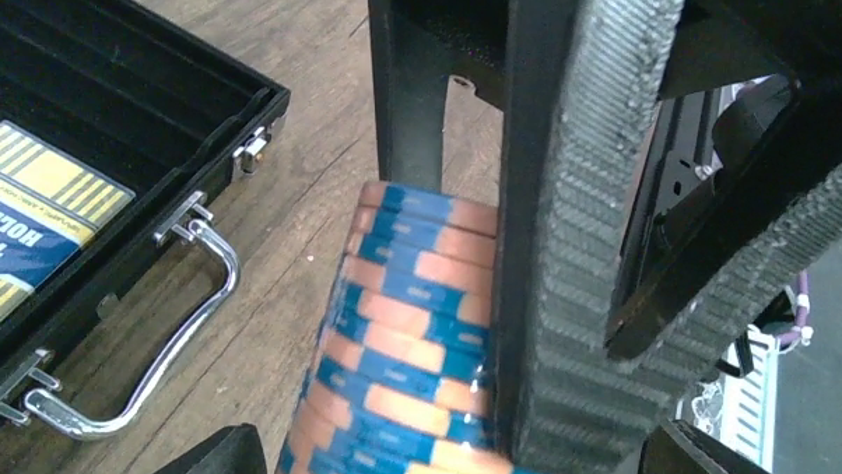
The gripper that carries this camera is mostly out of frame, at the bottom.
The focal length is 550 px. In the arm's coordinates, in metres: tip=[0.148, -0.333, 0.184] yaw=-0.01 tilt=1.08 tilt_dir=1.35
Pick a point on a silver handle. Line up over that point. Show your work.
Silver handle: at (42, 401)
Spot straight below the gripper: (456, 456)
Gap right in the image ≈ -0.109 m
Gap up in the image ≈ 0.046 m
Image right, in the arm's axes = (cos(yaw), sin(yaw)) = (cos(-0.01), sin(-0.01)) = (1.000, -0.010)
Image up, in the arm's axes = (-sin(yaw), cos(yaw)) = (0.010, 1.000)
Move = gap right × image right + gap up × image up = -0.109 × (1.000, -0.010) + 0.046 × (0.010, 1.000) = (-0.109, 0.047) m
Goal = tip + move = (0.148, -0.333) + (-0.109, 0.047) = (0.039, -0.286) m
Distance to move = √((-0.109)² + 0.047²) = 0.119 m
Lined up already (within 0.02 m)? 0.119 ≥ 0.02, so no
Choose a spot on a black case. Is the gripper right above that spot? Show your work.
Black case: at (101, 77)
Spot straight below the gripper: (456, 456)
Gap right in the image ≈ -0.150 m
Gap up in the image ≈ 0.231 m
Image right, in the arm's axes = (cos(yaw), sin(yaw)) = (cos(-0.01), sin(-0.01)) = (1.000, -0.010)
Image up, in the arm's axes = (-sin(yaw), cos(yaw)) = (0.010, 1.000)
Move = gap right × image right + gap up × image up = -0.150 × (1.000, -0.010) + 0.231 × (0.010, 1.000) = (-0.148, 0.233) m
Goal = tip + move = (0.148, -0.333) + (-0.148, 0.233) = (0.000, -0.100) m
Distance to move = √((-0.148)² + 0.233²) = 0.276 m
Lined up (within 0.02 m)? 0.276 ≥ 0.02, so no
